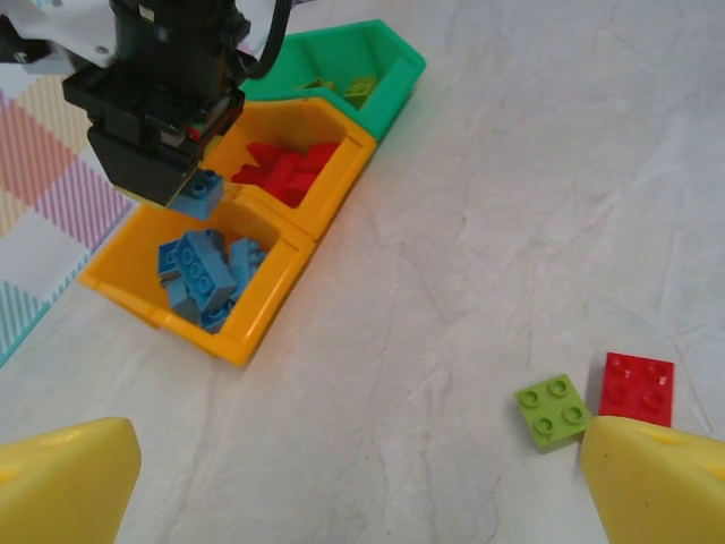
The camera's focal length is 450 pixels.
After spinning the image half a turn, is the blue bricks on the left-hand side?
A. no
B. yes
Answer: A. no
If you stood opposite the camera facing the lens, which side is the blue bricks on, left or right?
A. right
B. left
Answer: A. right
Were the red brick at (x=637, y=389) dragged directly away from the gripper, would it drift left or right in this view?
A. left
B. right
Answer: B. right
